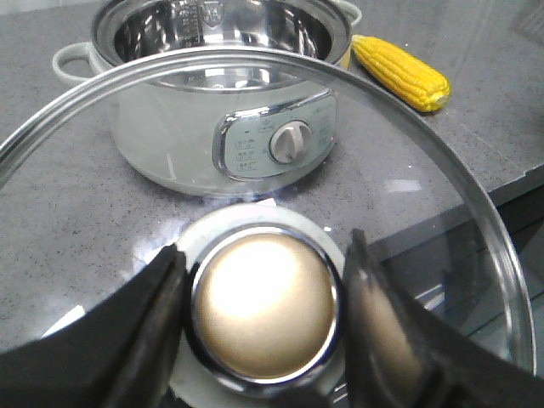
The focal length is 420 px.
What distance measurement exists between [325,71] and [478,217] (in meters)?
0.098

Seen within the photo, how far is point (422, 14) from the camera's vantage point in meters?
0.791

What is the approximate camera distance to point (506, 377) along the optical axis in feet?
0.215

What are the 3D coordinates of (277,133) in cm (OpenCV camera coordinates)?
(0.4, -4.2, 34.0)

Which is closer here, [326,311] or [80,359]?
[80,359]

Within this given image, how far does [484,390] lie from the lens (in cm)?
6.1

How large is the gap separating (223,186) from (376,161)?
19.0cm

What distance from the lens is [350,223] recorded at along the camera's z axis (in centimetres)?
40.2

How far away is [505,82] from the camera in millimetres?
608

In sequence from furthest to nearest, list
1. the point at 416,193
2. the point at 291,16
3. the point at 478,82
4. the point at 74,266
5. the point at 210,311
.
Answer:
the point at 478,82 → the point at 291,16 → the point at 416,193 → the point at 74,266 → the point at 210,311

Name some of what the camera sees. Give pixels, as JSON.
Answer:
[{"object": "glass lid", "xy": [476, 213]}]

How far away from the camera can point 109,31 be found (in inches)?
15.16

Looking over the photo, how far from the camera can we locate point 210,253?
0.111 m

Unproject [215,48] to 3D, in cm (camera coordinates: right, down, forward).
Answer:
(-2.7, -6.3, 19.5)

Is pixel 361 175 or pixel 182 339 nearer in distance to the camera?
pixel 182 339

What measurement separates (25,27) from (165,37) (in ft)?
1.134

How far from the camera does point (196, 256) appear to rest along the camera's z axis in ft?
0.381

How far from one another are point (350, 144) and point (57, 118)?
361 millimetres
